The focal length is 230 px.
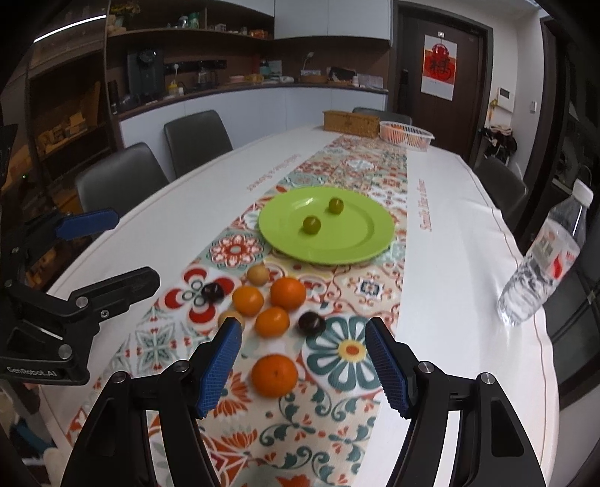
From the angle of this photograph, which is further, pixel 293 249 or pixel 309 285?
pixel 293 249

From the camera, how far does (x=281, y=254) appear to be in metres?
0.328

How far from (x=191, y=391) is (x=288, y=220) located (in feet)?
1.097

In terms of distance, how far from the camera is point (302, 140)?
2.695 feet

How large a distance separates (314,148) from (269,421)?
0.778m

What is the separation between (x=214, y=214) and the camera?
411 mm

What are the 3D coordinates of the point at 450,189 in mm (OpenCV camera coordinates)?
(419, -195, 541)

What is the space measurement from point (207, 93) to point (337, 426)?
4.840ft

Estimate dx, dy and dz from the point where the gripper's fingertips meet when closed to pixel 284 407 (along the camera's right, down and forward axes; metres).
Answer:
(-0.018, 0.098, 0.047)

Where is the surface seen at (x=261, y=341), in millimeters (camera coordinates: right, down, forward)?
(-44, 87, 227)

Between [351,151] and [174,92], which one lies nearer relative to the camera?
[351,151]

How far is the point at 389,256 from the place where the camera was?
12.88 inches

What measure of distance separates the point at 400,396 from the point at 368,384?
0.146m

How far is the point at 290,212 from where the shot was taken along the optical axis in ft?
1.301

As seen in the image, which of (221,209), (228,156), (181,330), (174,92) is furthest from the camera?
(174,92)

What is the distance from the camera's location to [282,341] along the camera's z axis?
228 mm

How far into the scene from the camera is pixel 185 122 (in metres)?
0.892

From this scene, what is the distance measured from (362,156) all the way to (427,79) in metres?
1.872

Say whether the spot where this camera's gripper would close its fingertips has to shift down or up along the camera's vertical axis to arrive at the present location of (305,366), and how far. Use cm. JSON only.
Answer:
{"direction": "down", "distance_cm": 6.9}

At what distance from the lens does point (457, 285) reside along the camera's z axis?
0.930 feet

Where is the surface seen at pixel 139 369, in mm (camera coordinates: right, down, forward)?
(-182, 123, 186)

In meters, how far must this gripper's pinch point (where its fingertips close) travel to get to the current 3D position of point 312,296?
0.144

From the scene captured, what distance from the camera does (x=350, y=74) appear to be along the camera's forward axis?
1568 millimetres

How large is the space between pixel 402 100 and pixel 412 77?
0.293 meters

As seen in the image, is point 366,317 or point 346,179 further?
point 346,179

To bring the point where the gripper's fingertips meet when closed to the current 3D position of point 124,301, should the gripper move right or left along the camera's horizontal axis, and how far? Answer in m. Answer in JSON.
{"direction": "left", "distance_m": 0.092}

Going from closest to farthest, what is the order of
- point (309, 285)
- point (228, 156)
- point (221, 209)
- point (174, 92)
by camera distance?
point (309, 285), point (221, 209), point (228, 156), point (174, 92)
